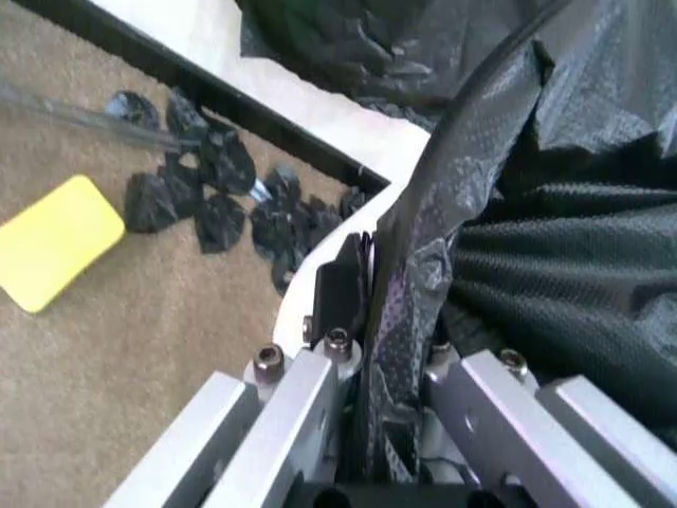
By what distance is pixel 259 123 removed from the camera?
1.791ft

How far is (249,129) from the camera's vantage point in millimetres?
551

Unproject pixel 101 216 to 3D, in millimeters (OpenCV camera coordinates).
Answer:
(-269, -34, 383)

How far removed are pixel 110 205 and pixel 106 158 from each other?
0.209 feet

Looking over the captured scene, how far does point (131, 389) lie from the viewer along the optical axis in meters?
0.391

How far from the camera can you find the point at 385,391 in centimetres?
8.4

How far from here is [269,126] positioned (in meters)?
0.552

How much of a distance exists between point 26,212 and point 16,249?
30mm

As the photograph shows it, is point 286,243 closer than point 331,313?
No

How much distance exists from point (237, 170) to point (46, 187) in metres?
0.233

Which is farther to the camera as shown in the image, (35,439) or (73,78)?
(73,78)

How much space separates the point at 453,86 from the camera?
391mm

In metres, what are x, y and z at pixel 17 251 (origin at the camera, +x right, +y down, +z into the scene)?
(-0.319, -0.004, 0.335)

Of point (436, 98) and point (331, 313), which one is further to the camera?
point (436, 98)

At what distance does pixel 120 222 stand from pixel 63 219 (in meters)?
0.052

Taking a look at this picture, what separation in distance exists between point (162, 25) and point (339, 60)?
252mm

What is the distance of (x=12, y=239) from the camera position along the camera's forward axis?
33.4 centimetres

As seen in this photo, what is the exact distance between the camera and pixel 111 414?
0.374 metres

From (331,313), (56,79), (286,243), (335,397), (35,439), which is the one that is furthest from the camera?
(286,243)

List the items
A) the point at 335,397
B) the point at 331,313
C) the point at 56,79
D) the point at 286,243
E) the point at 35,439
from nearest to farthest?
the point at 335,397 < the point at 331,313 < the point at 35,439 < the point at 56,79 < the point at 286,243

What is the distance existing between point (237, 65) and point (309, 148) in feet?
0.526

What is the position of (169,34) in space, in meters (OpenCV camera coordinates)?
(-0.216, -0.214, 0.435)

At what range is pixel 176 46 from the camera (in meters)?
0.447
